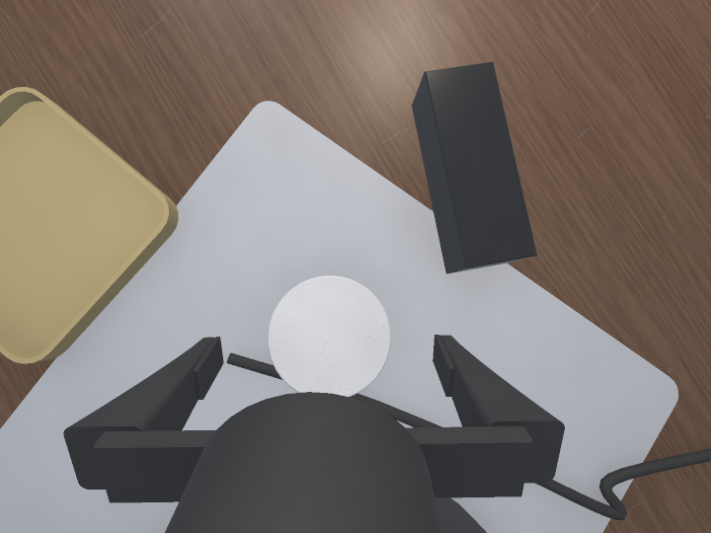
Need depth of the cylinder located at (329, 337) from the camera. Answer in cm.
approximately 16.7 cm
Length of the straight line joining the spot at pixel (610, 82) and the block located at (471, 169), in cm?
approximately 15.4 cm
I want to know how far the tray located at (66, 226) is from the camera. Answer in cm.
approximately 24.4 cm
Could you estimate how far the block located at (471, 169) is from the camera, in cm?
approximately 22.1 cm
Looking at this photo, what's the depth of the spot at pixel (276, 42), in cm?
approximately 26.9 cm
